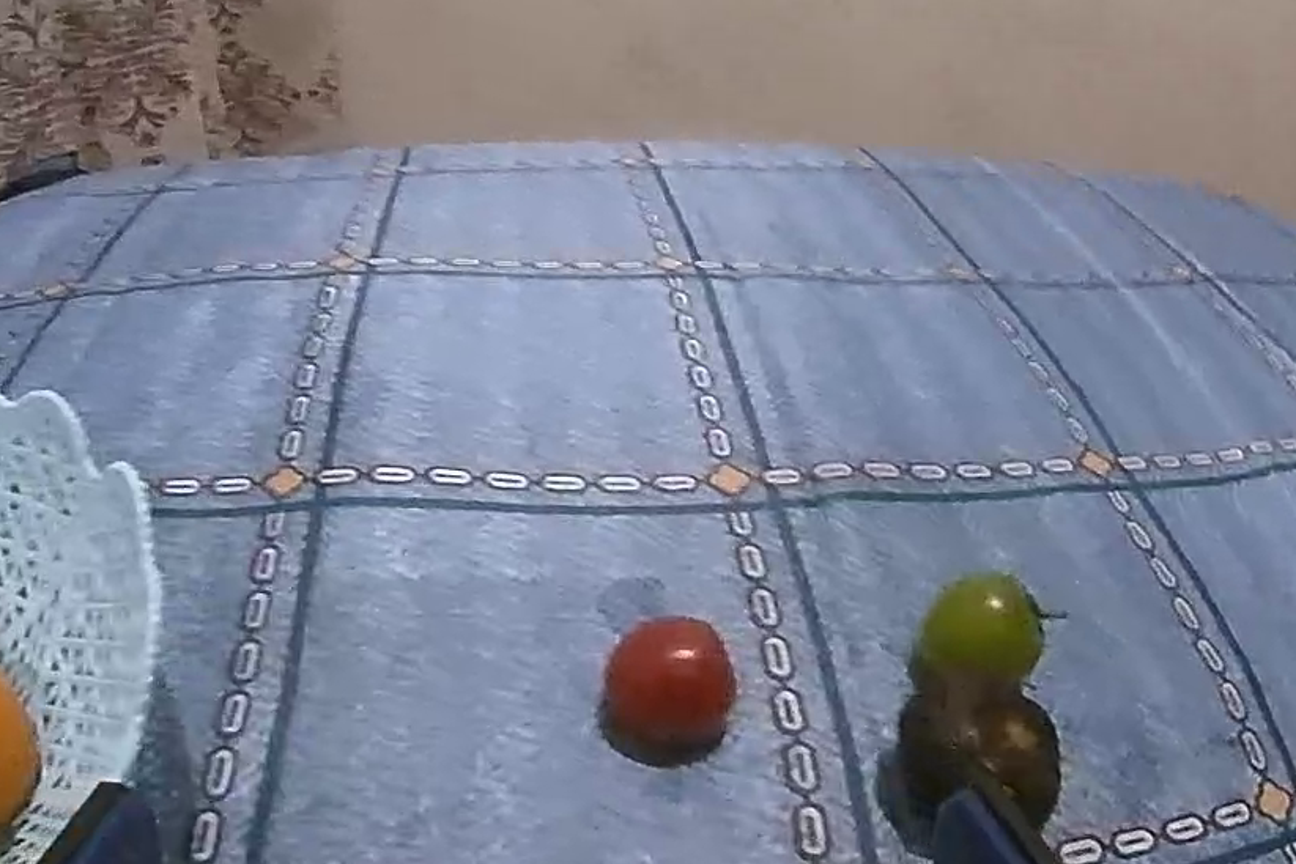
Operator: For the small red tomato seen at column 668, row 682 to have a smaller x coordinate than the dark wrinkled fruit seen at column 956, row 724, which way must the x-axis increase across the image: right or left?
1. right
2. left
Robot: 1.
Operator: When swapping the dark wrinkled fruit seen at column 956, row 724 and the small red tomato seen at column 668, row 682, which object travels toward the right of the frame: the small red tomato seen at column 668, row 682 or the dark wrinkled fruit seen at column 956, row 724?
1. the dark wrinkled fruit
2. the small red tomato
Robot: 2.
